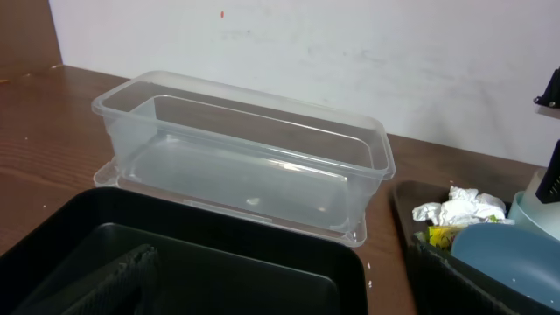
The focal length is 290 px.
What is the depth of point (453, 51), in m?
0.520
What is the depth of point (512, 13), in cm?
48.2
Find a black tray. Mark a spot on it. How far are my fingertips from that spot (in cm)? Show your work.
Where the fingertips would meet: pixel (279, 258), depth ≈ 9.5 cm
Black tray: pixel (243, 267), depth ≈ 27.6 cm
Ahead = object depth - fingertip depth = 27.6 - 9.5 = 18.1 cm
Right of the fingertips ≈ -3.6 cm
Down from the fingertips ≈ 7.3 cm
Total distance = √(ahead² + right² + down²) = √(18.1² + (-3.6)² + 7.3²) = 19.8 cm
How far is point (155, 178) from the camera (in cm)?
34.1
